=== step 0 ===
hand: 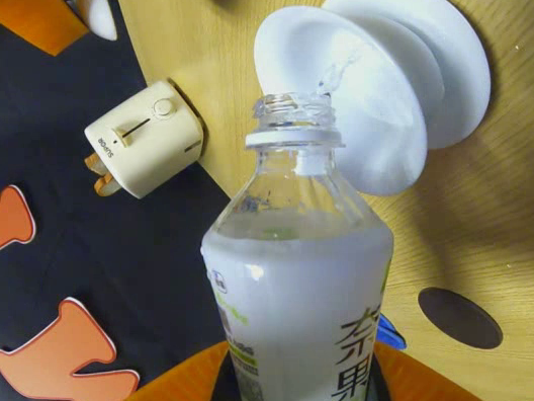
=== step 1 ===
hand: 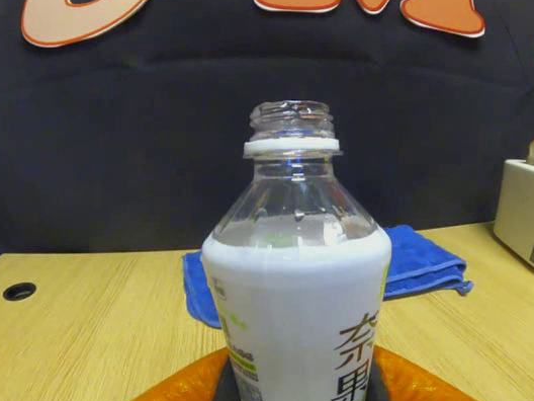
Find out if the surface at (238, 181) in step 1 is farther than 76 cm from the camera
No.
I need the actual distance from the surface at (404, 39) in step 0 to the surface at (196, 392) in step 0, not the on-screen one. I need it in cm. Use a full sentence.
Taking depth into account, the surface at (404, 39) in step 0 and the surface at (196, 392) in step 0 are 15.3 cm apart.
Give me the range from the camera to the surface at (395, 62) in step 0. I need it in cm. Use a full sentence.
The camera sees the surface at (395, 62) in step 0 at a depth of 7.8 cm.
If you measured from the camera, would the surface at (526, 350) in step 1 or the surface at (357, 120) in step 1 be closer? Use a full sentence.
Depth-wise, of the surface at (526, 350) in step 1 and the surface at (357, 120) in step 1, the nearer is the surface at (526, 350) in step 1.
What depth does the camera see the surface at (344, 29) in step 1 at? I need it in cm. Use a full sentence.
The z-distance from the camera to the surface at (344, 29) in step 1 is 39.6 cm.
